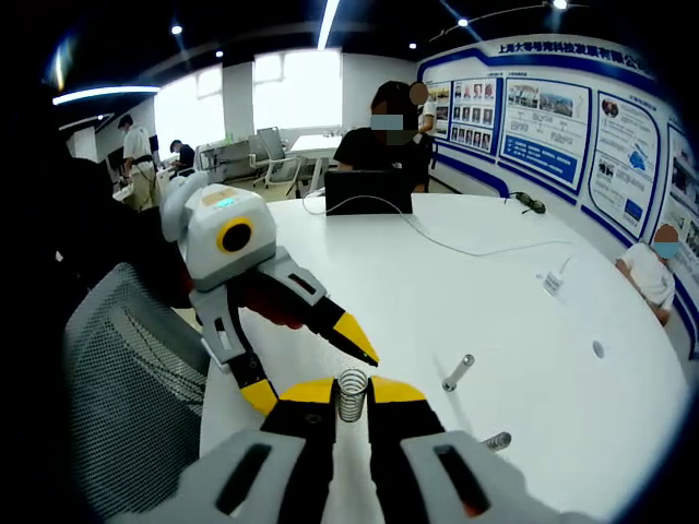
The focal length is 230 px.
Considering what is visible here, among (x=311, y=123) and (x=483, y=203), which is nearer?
(x=483, y=203)

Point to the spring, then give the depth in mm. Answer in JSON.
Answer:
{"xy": [350, 394], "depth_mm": 110}

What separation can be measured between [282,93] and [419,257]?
4.656m

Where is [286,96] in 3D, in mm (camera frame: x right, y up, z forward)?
(-1279, 3328, 3341)

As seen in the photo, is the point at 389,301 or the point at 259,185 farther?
the point at 259,185

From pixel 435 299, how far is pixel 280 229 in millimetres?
370

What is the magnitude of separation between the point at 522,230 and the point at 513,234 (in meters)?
0.064

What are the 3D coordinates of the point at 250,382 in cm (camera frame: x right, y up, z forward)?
(-6.8, -7.5, 12.9)

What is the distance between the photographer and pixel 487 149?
2317 millimetres

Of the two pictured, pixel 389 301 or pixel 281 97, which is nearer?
pixel 389 301

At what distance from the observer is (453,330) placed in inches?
11.09

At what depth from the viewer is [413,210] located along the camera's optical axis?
1.994ft

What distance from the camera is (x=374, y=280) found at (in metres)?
0.366

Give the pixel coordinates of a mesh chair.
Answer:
[126,361]

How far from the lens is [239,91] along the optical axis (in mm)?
2982

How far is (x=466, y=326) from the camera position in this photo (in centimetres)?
28.6

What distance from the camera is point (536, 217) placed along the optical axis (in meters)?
0.661

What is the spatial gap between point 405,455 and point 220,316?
149mm

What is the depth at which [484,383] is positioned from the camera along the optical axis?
213 mm
